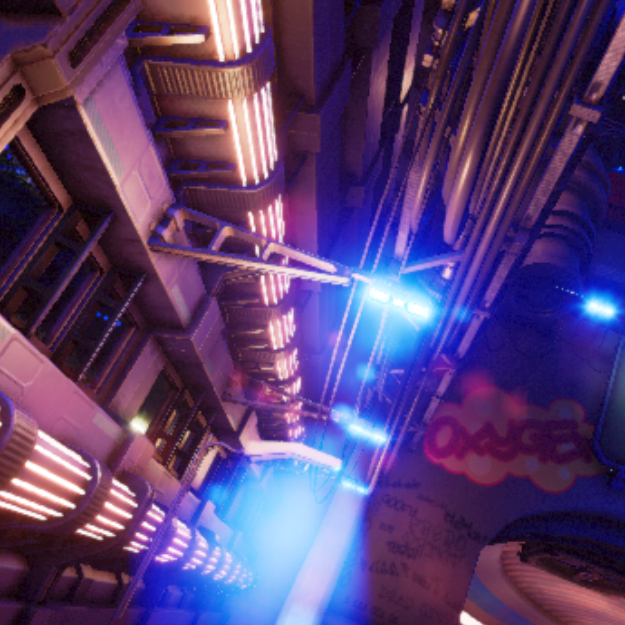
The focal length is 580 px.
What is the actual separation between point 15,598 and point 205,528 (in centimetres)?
555

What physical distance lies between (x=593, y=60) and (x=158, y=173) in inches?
213

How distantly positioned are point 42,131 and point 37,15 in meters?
1.39

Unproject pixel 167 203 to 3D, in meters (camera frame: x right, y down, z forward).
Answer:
(-1.63, -1.18, 7.01)

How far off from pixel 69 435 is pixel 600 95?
731cm

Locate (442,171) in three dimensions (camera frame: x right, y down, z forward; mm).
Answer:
(2238, -2311, 10070)

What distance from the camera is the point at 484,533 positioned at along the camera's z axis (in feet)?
64.2

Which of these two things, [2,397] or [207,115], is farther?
[207,115]

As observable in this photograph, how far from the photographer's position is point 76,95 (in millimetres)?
4923

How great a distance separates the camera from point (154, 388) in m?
10.0

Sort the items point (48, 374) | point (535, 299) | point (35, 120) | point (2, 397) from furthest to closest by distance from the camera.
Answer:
point (535, 299) → point (48, 374) → point (35, 120) → point (2, 397)

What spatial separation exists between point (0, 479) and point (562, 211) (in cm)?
2145

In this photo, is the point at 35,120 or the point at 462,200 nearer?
the point at 35,120

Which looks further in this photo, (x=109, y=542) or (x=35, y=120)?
(x=109, y=542)

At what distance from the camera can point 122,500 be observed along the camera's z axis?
7123 mm

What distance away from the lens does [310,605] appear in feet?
50.8

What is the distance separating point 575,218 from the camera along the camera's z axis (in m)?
21.7

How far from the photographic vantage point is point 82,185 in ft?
19.9

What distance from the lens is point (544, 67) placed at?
6277 millimetres

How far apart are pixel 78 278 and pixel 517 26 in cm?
525

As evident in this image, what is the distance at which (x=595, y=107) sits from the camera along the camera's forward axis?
7.17 metres

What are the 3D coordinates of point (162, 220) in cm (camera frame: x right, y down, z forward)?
(-169, -99, 699)

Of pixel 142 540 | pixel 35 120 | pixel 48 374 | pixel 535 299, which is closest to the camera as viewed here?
pixel 35 120
